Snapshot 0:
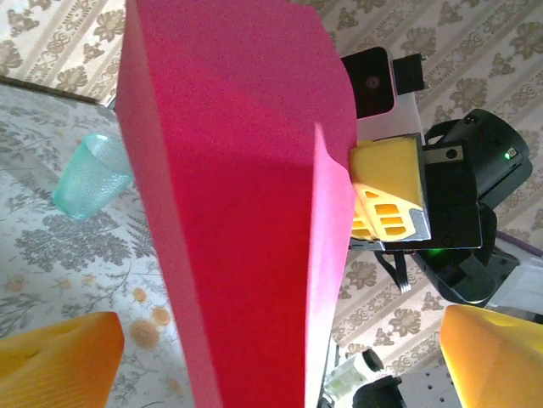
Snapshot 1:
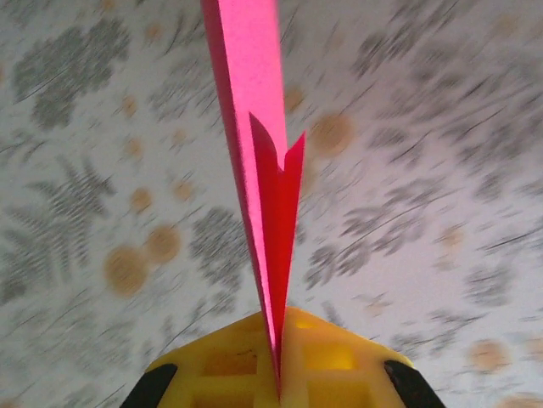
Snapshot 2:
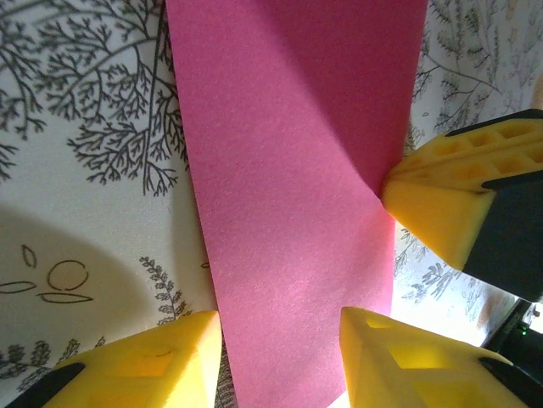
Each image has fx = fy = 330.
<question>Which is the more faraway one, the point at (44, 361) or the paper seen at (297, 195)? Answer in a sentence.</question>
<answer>Measured from the camera, the farther of the point at (44, 361) and the paper seen at (297, 195) is the paper seen at (297, 195).</answer>
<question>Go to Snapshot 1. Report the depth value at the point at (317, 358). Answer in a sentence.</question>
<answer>The estimated depth of the point at (317, 358) from the camera is 7 centimetres.</answer>
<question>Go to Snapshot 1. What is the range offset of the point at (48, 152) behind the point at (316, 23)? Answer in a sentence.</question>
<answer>From the camera, the point at (48, 152) is more distant than the point at (316, 23) by 6 centimetres.</answer>
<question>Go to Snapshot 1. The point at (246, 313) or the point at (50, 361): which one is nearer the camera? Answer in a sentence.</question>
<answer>Looking at the point at (246, 313) and the point at (50, 361), what sits nearer the lens is the point at (246, 313).</answer>
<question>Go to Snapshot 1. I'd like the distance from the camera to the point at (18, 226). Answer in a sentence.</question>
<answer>The point at (18, 226) is at a depth of 29 centimetres.</answer>
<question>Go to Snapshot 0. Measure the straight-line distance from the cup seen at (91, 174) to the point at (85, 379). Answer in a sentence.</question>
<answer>The point at (85, 379) lies at a distance from the cup seen at (91, 174) of about 38 centimetres.</answer>
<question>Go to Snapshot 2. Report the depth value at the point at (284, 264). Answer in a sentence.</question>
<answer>Looking through the camera, the point at (284, 264) is about 11 centimetres away.</answer>
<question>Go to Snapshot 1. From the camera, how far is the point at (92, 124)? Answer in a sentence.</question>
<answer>In camera coordinates, the point at (92, 124) has a depth of 28 centimetres.</answer>
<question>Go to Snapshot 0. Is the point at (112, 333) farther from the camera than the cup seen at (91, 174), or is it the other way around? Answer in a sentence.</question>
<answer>Of the point at (112, 333) and the cup seen at (91, 174), the one farther from the camera is the cup seen at (91, 174).</answer>
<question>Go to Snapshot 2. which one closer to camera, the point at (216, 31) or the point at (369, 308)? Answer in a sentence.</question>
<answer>Of the two, the point at (216, 31) and the point at (369, 308), the one nearest the camera is the point at (216, 31).</answer>
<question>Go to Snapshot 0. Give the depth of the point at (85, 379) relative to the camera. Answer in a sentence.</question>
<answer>The scene depth at the point at (85, 379) is 8 centimetres.</answer>
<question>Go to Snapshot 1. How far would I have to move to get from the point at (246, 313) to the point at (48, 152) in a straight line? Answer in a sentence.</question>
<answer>The direct distance between the point at (246, 313) and the point at (48, 152) works out to 22 centimetres.</answer>
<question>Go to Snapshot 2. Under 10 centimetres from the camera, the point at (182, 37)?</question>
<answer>yes</answer>
